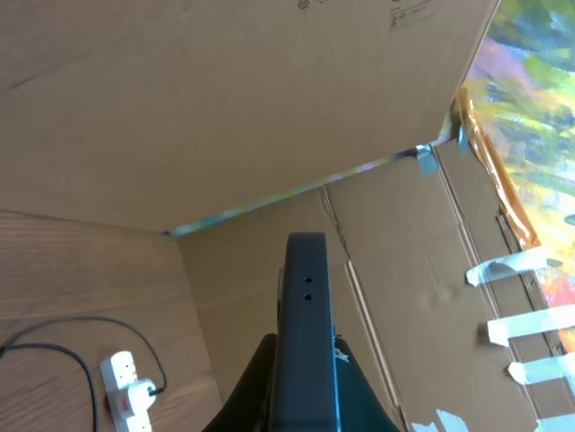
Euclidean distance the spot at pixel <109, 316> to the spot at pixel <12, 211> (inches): 9.8
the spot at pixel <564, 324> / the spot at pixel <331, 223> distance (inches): 24.6
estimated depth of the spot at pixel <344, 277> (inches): 39.7
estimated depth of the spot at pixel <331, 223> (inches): 40.7
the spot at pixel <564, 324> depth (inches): 35.5
